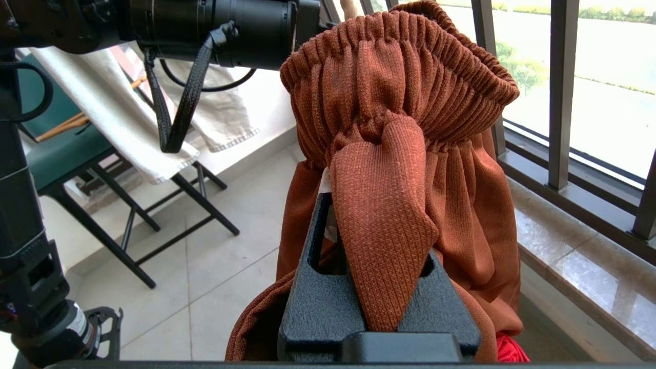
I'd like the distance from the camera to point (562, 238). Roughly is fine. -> 538 millimetres
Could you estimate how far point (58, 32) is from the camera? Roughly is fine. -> 237 millimetres
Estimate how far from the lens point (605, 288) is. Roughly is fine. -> 462 millimetres
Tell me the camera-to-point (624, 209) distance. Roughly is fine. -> 475 millimetres
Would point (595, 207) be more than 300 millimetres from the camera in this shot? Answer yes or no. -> yes
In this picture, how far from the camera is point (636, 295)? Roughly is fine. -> 440 millimetres
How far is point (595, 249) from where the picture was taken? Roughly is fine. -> 503 millimetres
